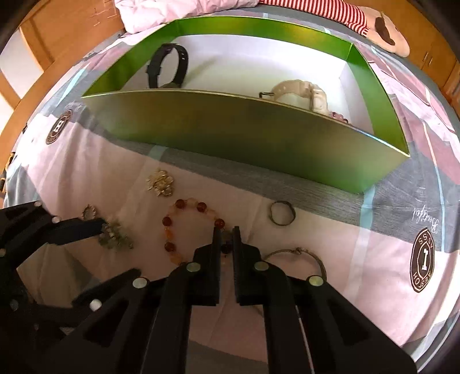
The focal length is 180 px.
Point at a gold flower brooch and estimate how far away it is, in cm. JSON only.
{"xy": [161, 183], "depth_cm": 14.6}
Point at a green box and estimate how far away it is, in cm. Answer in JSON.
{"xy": [230, 127], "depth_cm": 11.2}
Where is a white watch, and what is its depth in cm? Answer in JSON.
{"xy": [302, 93], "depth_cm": 15.4}
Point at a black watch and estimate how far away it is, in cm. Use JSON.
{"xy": [168, 68], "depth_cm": 22.1}
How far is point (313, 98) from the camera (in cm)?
13.0
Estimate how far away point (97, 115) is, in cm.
13.5
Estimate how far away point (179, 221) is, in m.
0.136
